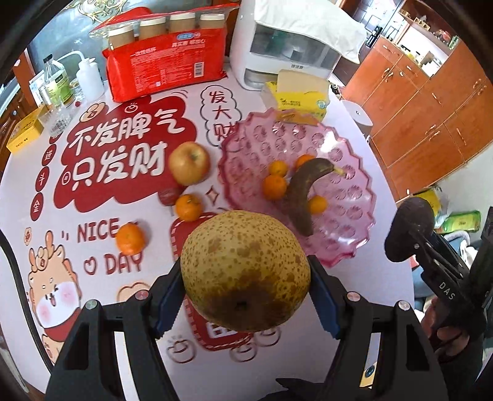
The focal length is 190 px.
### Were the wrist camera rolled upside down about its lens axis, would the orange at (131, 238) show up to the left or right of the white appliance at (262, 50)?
Right

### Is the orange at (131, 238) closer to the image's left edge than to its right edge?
Yes

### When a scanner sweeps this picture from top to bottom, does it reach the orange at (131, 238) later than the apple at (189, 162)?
Yes

